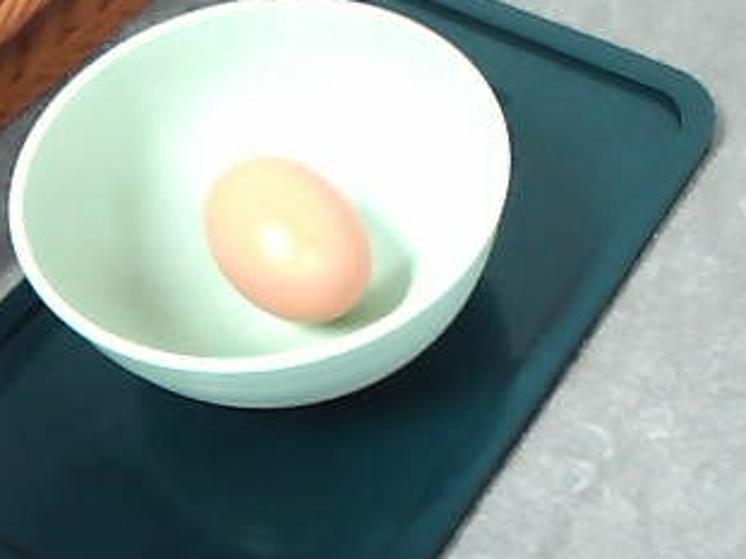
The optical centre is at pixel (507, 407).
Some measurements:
> Report x, y, z in centimeters for the egg, relative to the camera, with axes x right, y down, z forward.
(-6.3, -4.9, 31.0)
